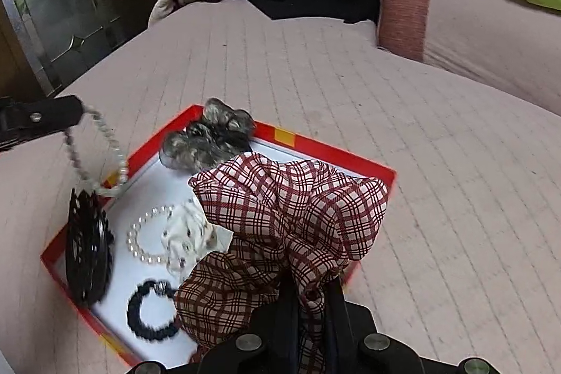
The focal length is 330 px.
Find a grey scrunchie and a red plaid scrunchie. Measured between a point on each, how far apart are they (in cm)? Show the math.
Grey scrunchie: pixel (207, 141), depth: about 30.7 cm
Red plaid scrunchie: pixel (294, 214), depth: about 11.3 cm
Offset across the image: about 10.9 cm
Depth offset = 30.7 - 11.3 = 19.4 cm
Distance = sqrt(offset across the image^2 + depth offset^2) = sqrt(10.9^2 + 19.4^2) = 22.3 cm
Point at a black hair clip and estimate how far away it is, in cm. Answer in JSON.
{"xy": [88, 246], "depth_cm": 24.7}
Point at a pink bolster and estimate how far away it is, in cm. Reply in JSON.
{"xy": [548, 61], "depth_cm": 38.9}
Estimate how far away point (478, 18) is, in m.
0.42
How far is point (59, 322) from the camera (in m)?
0.23
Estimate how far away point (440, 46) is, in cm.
48.6
